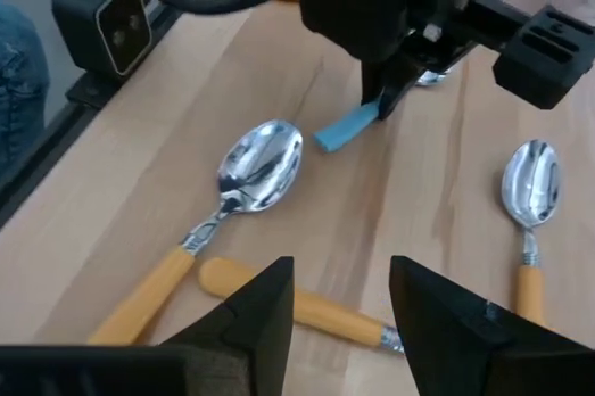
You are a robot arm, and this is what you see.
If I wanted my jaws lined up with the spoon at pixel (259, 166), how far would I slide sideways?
left: 38 mm

